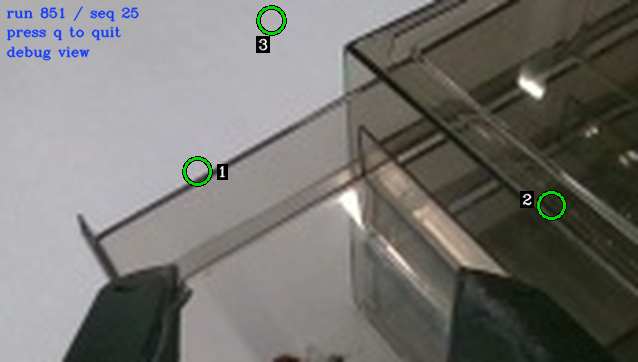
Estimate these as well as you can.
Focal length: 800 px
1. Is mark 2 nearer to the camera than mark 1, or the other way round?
mark 2
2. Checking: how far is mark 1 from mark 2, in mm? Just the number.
172
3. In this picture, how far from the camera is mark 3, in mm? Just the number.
349
